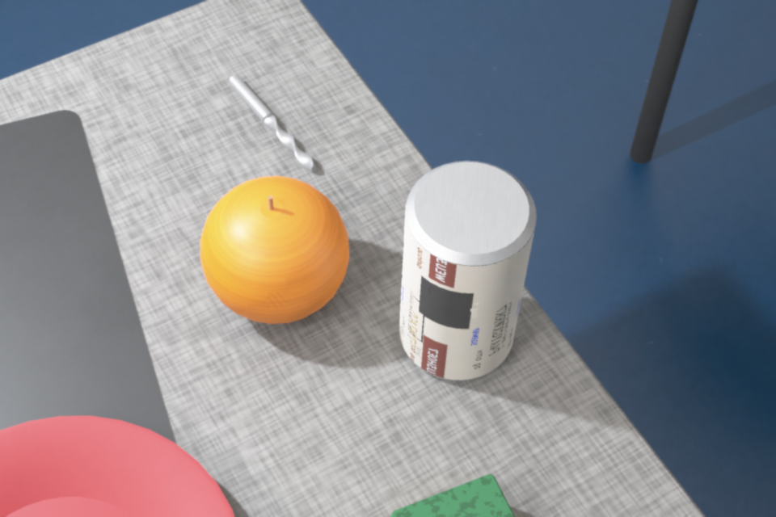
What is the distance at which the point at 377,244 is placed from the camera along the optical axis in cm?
78.0

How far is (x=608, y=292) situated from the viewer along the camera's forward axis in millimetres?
1495

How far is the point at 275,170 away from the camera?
0.812 metres

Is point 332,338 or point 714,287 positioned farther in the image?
point 714,287

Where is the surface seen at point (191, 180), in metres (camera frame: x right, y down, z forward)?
(-0.124, -0.049, 0.805)

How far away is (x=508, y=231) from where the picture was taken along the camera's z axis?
63.6 cm

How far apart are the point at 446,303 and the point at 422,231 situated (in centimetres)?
4.6

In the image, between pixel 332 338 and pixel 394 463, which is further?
pixel 332 338

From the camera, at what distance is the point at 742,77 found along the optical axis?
1696 mm

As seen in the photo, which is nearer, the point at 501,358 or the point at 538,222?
the point at 501,358

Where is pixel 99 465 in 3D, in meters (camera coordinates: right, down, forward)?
(-0.153, 0.110, 0.680)

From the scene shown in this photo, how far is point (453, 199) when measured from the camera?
25.46 inches

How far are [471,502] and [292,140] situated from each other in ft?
0.909

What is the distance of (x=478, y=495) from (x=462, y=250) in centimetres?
12.8

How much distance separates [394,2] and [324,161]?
0.993 meters

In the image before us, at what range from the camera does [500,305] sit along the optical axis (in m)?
0.668

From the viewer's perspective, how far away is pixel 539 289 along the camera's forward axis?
58.89 inches
